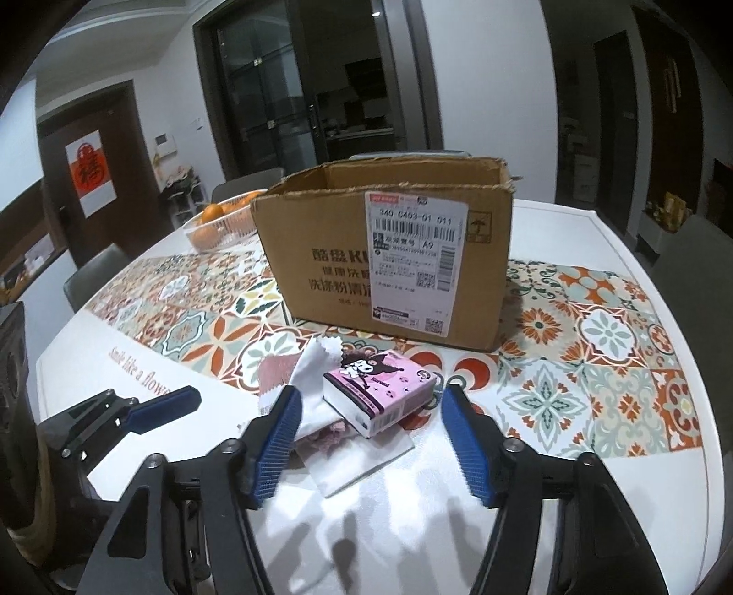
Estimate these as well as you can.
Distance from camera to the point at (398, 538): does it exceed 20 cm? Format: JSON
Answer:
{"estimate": false}
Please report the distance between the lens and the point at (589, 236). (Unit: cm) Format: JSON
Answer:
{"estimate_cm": 39.2}
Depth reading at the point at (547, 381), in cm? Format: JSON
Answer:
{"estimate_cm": 20.7}
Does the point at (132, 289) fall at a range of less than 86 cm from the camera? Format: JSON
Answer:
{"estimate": true}
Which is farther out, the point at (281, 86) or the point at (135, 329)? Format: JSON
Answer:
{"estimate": "point at (281, 86)"}
